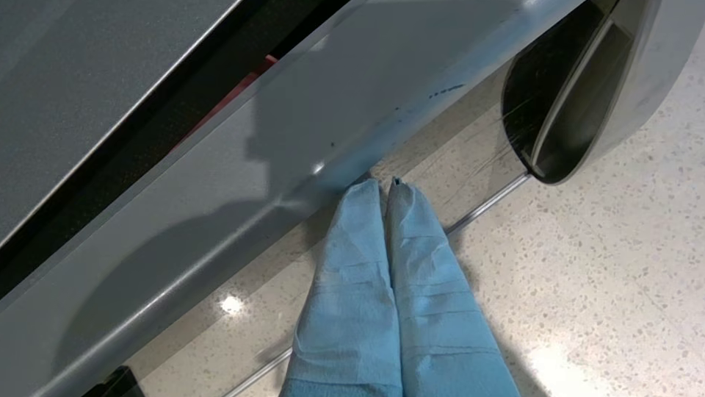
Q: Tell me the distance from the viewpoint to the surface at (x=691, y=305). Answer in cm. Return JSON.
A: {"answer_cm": 32.6}
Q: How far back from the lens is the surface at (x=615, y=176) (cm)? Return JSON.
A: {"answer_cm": 35.4}
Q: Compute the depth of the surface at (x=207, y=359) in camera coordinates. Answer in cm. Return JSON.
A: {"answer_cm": 39.6}
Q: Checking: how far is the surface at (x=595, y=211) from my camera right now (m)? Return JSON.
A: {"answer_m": 0.353}
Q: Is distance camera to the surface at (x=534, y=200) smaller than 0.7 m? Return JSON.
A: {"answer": true}
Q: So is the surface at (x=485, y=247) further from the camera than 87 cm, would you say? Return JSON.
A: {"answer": false}
